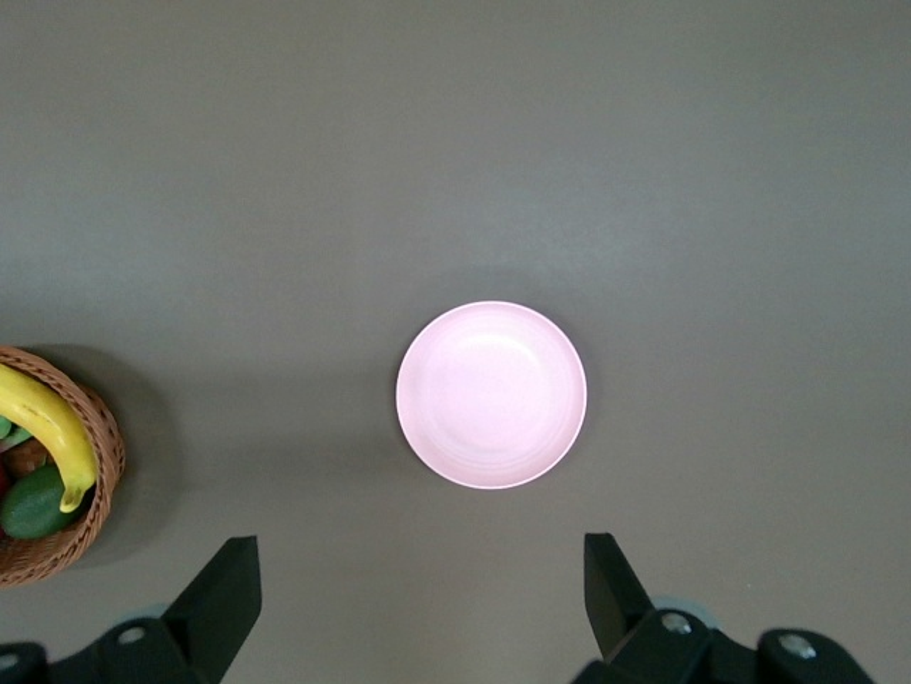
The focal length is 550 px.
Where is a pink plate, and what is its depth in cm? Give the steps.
Pixel: (491, 376)
Edge pixels: (397, 395), (585, 395)
Span in the image = 585 - 397 = 188 px
True span ≈ 19.4 cm
Depth = focal length × true span / span in the image = 550 × 19.4 / 188 = 56.8 cm
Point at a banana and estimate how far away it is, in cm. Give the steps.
Pixel: (30, 402)
Edge pixels: (9, 366), (85, 490)
Span in the image = √((85 - 9)² + (490 - 366)²) = 145 px
True span ≈ 13.9 cm
Depth = focal length × true span / span in the image = 550 × 13.9 / 145 = 52.7 cm
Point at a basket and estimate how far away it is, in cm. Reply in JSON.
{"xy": [30, 562], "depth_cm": 54.9}
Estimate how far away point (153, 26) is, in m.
0.562
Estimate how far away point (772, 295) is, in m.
0.582
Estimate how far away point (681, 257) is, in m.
0.579
